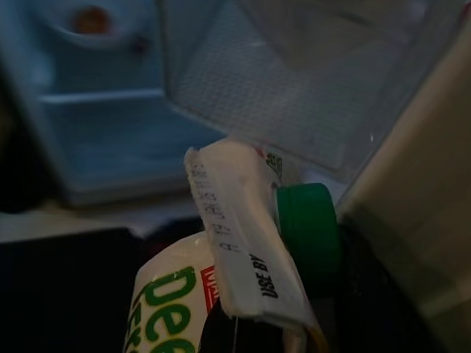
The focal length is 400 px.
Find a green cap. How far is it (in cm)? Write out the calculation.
Position in the image: (306, 228)
Opposite edges: (302, 184), (320, 297)
Size in the image = √((320 − 302)² + (297 − 184)²) = 114 px
True size ≈ 2.4 cm
Depth = focal length × true size / size in the image = 400 × 2.4 / 114 = 8.4 cm
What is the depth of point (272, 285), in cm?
6.6
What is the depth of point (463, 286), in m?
0.075
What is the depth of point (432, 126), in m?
0.071
